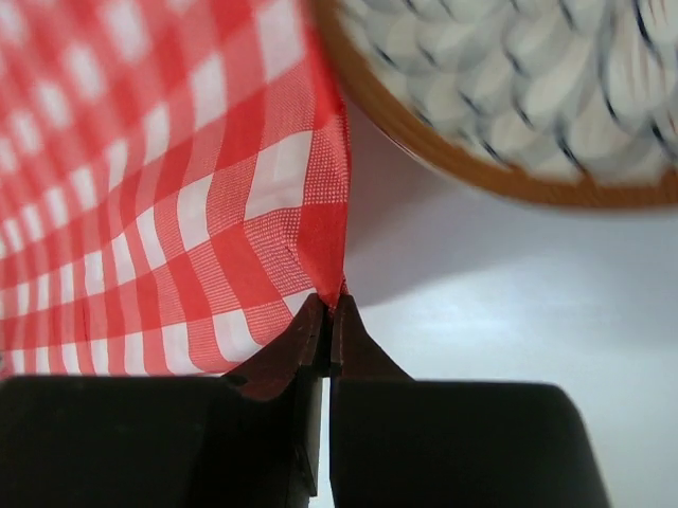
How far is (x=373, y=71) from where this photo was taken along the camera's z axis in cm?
15.5

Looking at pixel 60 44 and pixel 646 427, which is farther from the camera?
pixel 60 44

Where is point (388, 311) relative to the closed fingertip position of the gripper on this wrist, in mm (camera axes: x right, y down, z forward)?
(28, 14, 79)

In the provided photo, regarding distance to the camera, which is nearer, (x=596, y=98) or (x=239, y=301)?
(x=596, y=98)

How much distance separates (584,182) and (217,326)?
18.2 cm

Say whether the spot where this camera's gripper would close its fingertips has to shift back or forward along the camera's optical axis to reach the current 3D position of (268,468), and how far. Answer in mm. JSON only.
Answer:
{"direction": "back", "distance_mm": 93}

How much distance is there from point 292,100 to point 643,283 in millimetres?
159

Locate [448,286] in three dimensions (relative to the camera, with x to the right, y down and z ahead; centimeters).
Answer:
(4.9, 1.7, 20.4)

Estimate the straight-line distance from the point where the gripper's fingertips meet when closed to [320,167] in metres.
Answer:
0.053

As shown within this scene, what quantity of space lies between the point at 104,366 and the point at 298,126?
0.271m

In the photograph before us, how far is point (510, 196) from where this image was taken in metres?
0.140

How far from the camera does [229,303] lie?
0.211m

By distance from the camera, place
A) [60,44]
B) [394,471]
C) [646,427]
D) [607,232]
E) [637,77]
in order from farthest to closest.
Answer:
1. [60,44]
2. [646,427]
3. [607,232]
4. [637,77]
5. [394,471]

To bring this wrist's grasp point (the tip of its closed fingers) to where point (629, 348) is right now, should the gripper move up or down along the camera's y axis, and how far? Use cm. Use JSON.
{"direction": "down", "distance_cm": 2.2}

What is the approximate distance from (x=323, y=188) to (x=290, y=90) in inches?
1.93

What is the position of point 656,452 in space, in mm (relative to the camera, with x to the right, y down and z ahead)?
(137, 90, 183)

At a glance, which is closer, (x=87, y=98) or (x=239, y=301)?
(x=239, y=301)

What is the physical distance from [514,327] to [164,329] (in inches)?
8.02

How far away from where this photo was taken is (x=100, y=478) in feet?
0.095

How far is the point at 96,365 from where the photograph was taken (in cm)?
33.4

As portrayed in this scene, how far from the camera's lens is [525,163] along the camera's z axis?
14.3 cm

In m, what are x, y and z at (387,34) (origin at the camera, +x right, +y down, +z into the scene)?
(0.015, -0.085, 0.162)

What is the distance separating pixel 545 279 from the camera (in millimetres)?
179

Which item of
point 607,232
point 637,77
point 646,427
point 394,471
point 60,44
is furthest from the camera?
point 60,44

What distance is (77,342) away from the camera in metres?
0.356

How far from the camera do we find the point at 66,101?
302 millimetres

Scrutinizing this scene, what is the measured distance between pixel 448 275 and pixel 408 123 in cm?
8.1
